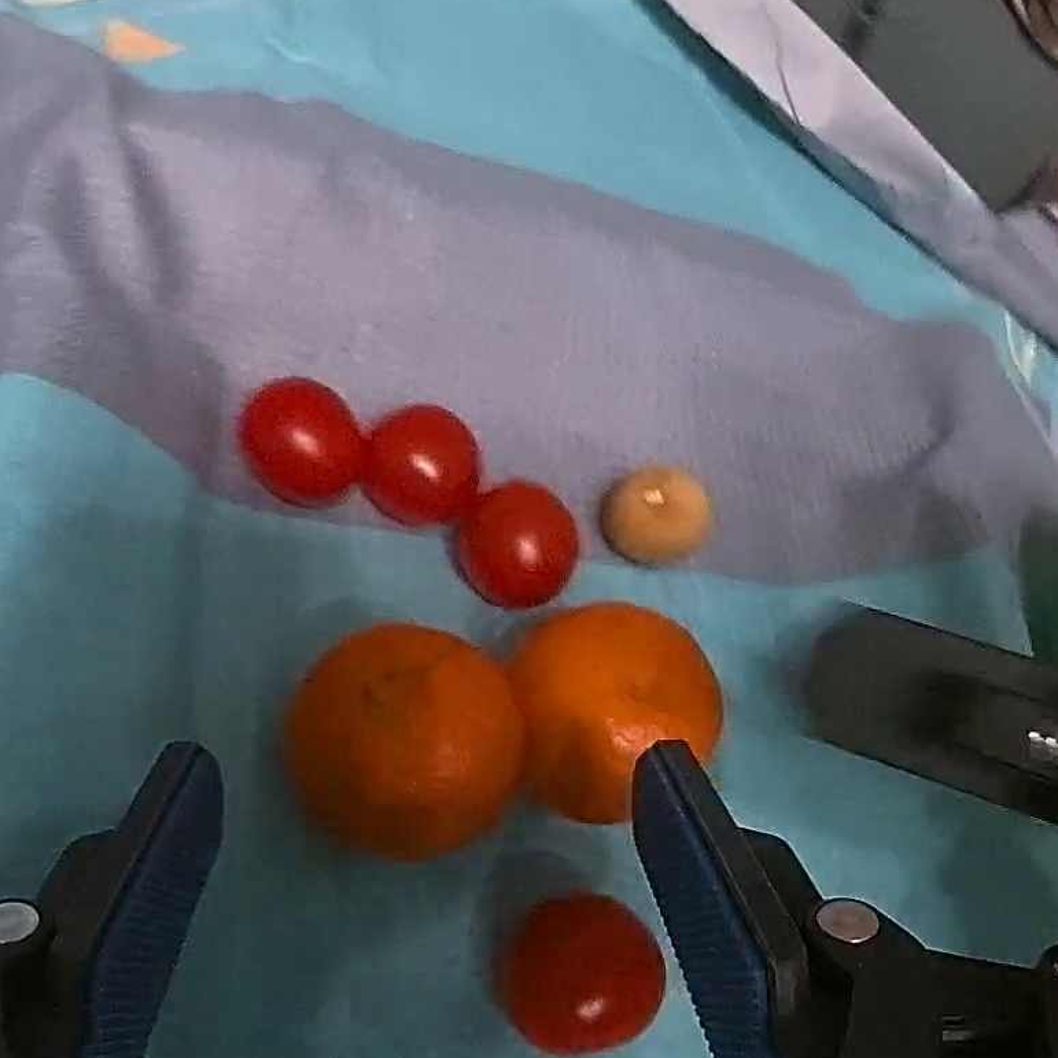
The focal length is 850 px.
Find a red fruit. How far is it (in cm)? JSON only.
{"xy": [303, 448], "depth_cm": 17.8}
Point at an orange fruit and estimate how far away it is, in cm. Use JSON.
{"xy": [404, 733], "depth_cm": 13.4}
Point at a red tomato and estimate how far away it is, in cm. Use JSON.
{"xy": [578, 974], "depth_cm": 13.1}
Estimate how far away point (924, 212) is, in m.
0.418
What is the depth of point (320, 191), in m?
0.211
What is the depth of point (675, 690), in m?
0.153
